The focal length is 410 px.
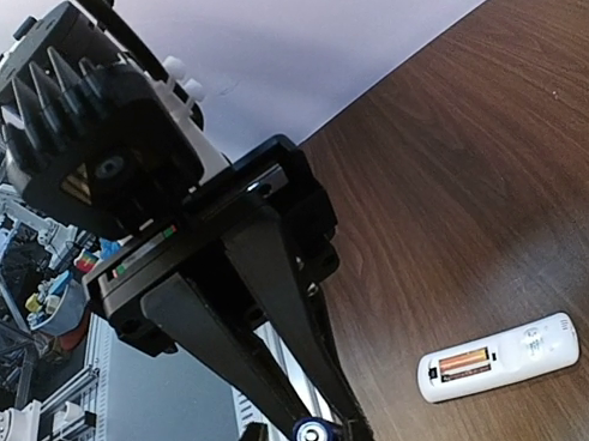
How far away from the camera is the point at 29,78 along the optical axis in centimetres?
7.0

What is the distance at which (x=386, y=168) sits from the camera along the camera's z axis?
533mm

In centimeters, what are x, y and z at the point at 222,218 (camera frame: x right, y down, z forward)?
(-2.4, -0.1, 13.4)

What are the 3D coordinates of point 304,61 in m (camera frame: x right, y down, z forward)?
(0.016, -0.268, 0.652)

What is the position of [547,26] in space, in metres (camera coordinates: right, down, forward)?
(0.366, -0.282, 0.465)

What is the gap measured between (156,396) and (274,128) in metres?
0.501

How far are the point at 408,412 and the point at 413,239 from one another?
0.191m

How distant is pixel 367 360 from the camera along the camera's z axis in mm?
396

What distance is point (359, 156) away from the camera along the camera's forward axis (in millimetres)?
583

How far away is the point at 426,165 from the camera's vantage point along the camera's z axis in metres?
0.488

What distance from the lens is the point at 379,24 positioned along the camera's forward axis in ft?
2.072

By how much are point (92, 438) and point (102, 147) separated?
2.553ft

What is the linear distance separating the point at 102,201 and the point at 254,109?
635 millimetres

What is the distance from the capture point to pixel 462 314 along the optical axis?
356mm

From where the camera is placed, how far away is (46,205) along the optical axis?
7.6 cm

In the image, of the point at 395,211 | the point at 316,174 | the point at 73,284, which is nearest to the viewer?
the point at 395,211

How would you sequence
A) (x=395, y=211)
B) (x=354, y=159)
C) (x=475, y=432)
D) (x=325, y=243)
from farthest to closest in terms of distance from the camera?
1. (x=354, y=159)
2. (x=395, y=211)
3. (x=475, y=432)
4. (x=325, y=243)

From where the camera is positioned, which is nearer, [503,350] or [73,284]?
[503,350]

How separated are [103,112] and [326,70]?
2.138ft

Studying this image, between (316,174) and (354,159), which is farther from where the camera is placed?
(316,174)

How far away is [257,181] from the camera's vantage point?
0.148 meters

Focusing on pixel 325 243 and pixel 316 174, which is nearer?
pixel 325 243

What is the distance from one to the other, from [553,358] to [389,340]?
0.169 metres
